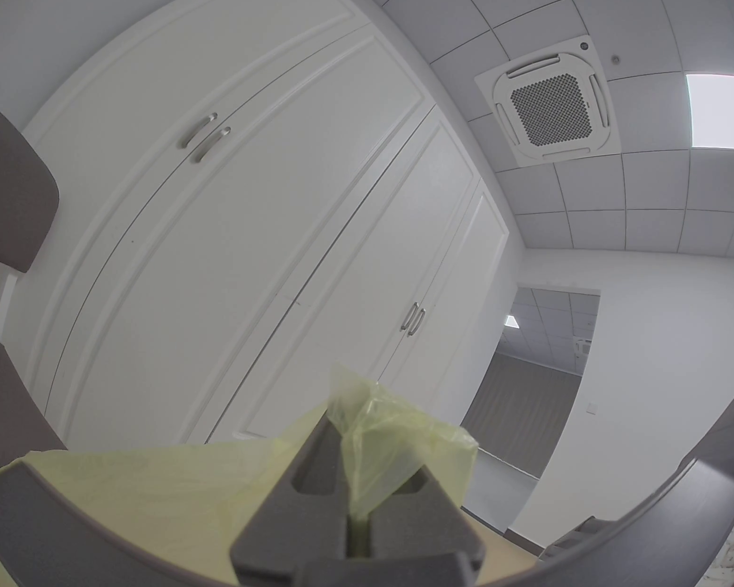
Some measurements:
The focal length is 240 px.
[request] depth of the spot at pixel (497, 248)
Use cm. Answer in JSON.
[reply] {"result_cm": 115.7}
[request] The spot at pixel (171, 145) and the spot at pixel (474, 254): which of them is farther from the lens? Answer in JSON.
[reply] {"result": "spot at pixel (474, 254)"}
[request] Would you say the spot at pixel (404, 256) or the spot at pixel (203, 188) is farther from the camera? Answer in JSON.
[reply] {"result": "spot at pixel (404, 256)"}
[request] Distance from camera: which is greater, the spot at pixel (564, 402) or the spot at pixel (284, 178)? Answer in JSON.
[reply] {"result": "spot at pixel (564, 402)"}
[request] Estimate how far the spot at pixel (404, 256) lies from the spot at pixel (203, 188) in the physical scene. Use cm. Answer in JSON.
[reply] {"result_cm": 60.0}
